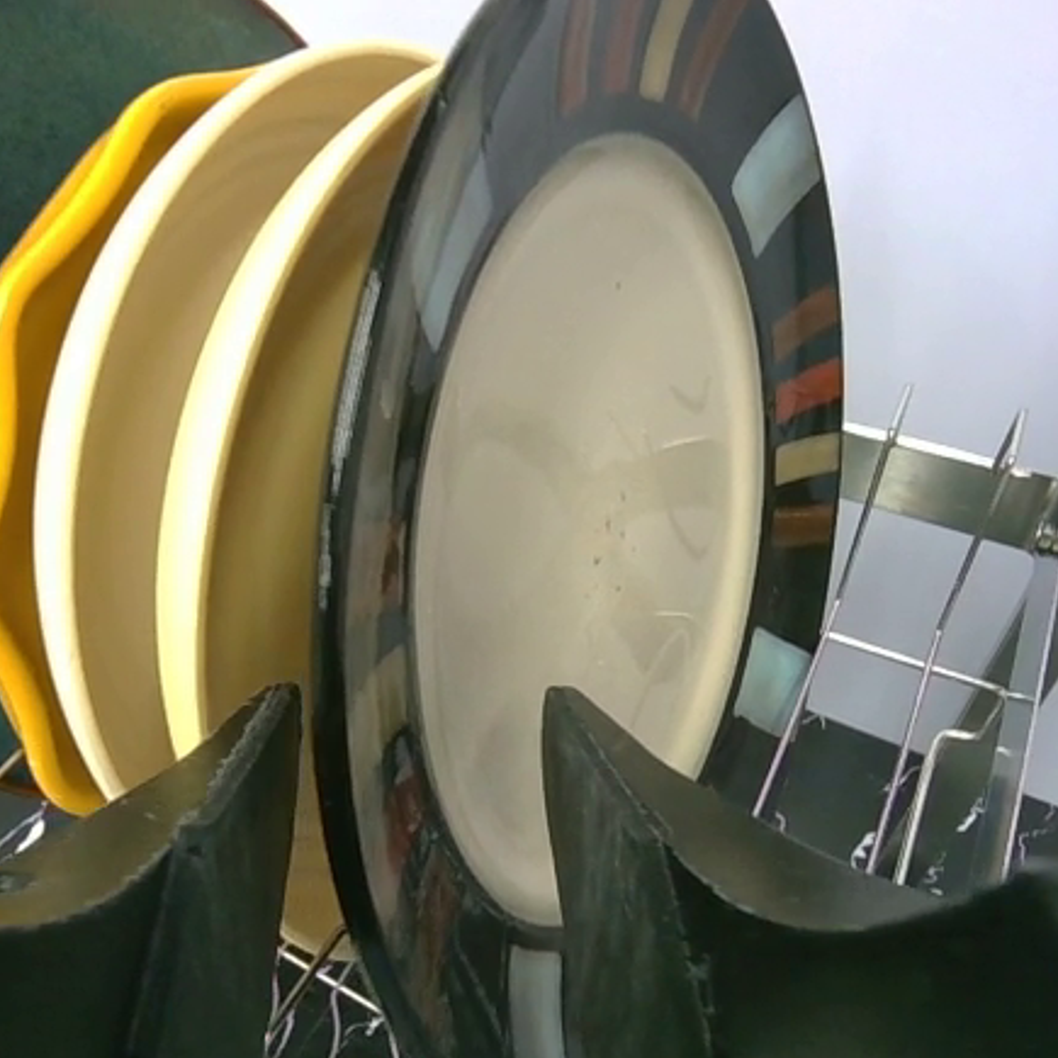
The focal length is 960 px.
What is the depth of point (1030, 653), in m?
0.259
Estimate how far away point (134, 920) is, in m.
0.070
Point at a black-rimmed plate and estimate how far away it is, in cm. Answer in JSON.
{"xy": [584, 465], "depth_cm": 19.4}
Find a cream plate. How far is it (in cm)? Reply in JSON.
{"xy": [173, 246], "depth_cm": 15.7}
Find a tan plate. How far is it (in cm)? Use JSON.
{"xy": [244, 482], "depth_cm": 15.1}
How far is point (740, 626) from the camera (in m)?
0.259
